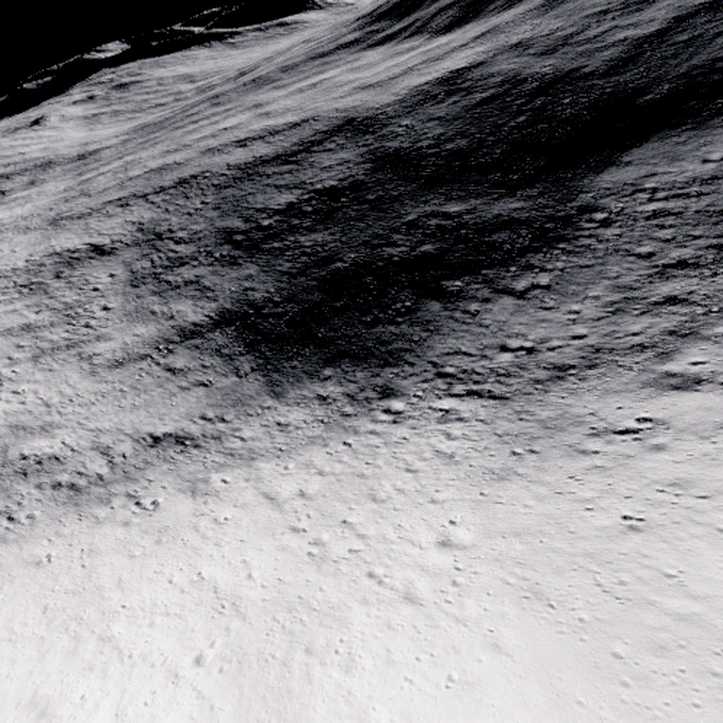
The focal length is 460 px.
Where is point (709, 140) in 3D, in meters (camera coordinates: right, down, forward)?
(28.26, -18.06, 36.84)

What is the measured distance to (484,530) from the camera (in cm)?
2113

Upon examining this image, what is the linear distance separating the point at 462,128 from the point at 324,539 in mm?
52453

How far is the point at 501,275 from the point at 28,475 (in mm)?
38077

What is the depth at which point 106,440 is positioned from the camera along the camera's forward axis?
3559 cm

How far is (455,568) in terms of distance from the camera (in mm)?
19586

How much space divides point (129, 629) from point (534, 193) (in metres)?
44.4

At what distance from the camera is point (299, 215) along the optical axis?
185 feet

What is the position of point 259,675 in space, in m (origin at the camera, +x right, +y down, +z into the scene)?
(-3.68, 11.28, 17.20)

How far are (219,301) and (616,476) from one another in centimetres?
3938

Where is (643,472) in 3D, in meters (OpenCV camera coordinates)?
(12.33, 4.80, 20.34)

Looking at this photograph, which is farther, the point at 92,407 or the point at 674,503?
the point at 92,407

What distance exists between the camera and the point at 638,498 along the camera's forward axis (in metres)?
19.4

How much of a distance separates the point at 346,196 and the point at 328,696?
5096 cm

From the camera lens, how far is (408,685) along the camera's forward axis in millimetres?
15346

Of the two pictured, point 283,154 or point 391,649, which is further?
point 283,154

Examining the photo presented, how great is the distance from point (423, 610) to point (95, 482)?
25.2 metres

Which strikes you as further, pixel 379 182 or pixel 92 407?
pixel 379 182

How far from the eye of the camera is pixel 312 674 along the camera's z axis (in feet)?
54.7

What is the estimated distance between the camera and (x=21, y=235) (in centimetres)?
7702

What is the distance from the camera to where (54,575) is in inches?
1032

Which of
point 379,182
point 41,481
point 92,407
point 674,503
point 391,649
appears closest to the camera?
point 391,649

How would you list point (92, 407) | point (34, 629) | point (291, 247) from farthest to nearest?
point (291, 247) → point (92, 407) → point (34, 629)
